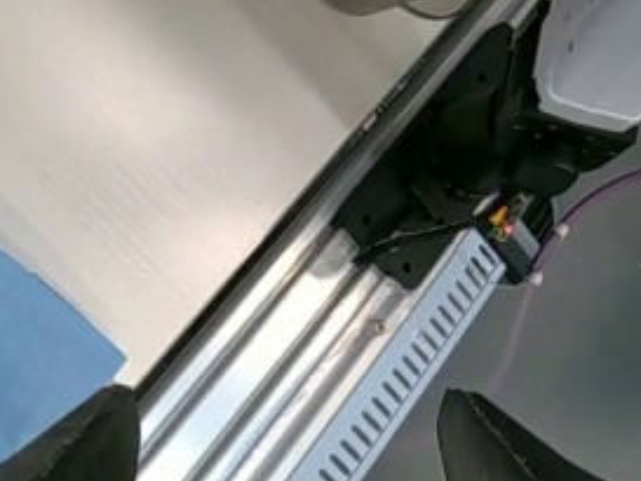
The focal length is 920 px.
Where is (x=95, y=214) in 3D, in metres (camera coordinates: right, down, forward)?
(-0.117, -0.013, 0.475)

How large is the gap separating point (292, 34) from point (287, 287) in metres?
0.15

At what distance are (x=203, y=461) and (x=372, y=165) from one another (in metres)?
0.21

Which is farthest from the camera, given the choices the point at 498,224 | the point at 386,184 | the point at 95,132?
the point at 498,224

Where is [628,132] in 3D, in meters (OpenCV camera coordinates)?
(0.156, -0.054, 0.470)

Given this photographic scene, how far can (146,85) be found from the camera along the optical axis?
0.50m

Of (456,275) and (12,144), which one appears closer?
(12,144)

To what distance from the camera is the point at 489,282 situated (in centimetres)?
61.2

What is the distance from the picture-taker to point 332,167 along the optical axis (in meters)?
0.56

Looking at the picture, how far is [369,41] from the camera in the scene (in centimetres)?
58.5

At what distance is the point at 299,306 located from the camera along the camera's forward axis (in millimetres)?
533

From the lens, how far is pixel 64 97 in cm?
47.3

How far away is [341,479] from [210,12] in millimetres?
280

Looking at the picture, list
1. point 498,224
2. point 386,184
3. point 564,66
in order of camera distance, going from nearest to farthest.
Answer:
point 564,66 < point 386,184 < point 498,224

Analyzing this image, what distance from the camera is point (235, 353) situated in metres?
0.51

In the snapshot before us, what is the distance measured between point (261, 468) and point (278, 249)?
4.90 inches

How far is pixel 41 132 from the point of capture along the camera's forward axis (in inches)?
18.32

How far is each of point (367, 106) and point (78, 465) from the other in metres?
0.49

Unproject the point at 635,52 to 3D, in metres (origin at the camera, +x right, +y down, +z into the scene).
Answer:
(0.137, -0.082, 0.406)

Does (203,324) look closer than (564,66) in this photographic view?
No

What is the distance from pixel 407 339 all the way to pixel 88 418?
45.9 centimetres

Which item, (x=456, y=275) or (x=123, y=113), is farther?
(x=456, y=275)

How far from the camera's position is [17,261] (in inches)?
17.76
